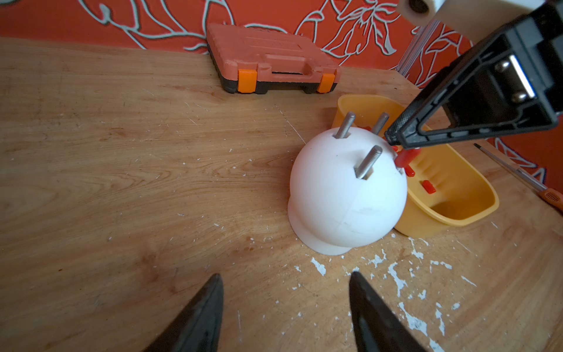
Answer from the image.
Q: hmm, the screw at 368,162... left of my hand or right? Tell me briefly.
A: Right, as far as I can tell.
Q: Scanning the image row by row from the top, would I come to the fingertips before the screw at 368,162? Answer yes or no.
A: No.
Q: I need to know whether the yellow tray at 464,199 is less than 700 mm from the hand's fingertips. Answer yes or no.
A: Yes
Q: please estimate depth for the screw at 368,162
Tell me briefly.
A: Maybe 149 mm.
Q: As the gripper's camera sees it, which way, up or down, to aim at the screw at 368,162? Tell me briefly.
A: Up.
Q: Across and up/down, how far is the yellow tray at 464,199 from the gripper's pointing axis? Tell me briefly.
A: Go 274 mm to the right and 85 mm down.
